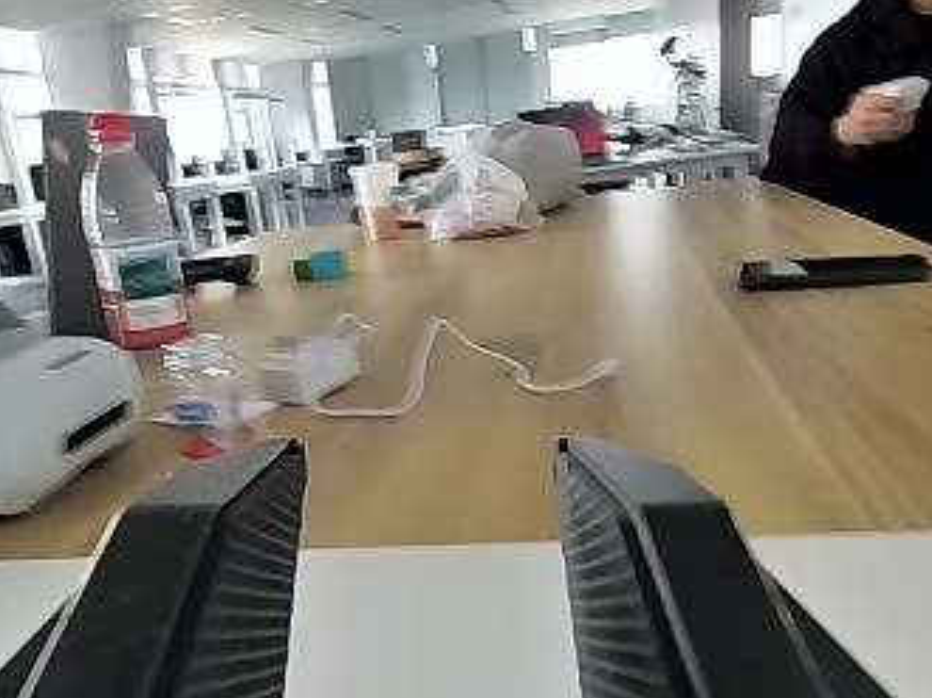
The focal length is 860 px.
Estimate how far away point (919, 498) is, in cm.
37.4
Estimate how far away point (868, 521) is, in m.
0.36
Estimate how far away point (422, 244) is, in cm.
135.6
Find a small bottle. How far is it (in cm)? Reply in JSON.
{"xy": [128, 224], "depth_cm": 69.6}
